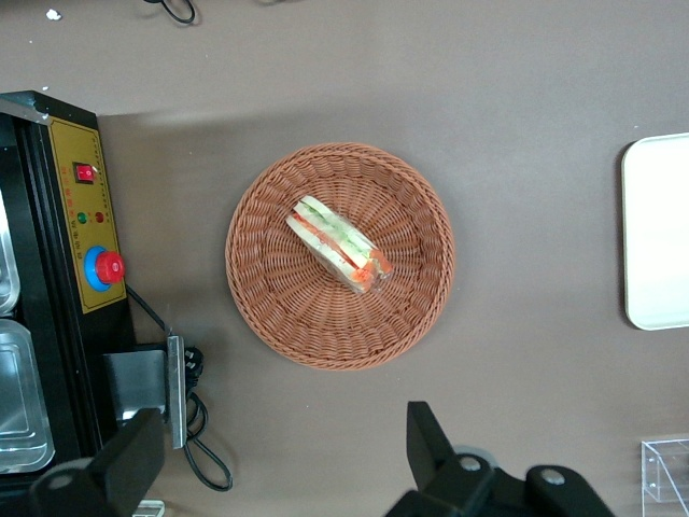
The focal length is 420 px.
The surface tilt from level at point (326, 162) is 59 deg.
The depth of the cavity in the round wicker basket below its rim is 2 inches.
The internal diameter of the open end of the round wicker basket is 11 inches.
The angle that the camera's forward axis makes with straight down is 7 deg.
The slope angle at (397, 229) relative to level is 2 deg.
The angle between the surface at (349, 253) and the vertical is 54 deg.
